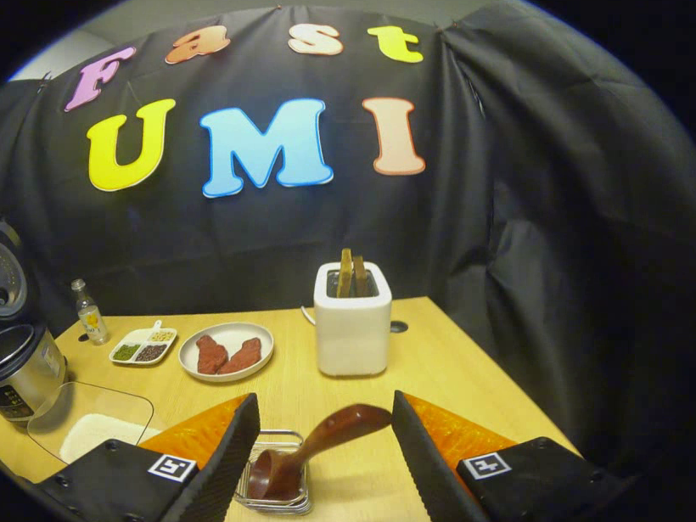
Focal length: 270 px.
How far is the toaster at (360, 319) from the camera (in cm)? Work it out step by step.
True size ~ 11.1 cm
Opposite edges: (315, 319), (390, 319)
Apparent size = 390 - 315 = 75 px
Depth = focal length * true size / apparent size = 270 * 11.1 / 75 = 40.0 cm
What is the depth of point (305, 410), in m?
0.364
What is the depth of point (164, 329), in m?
0.603
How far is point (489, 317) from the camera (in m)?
0.737
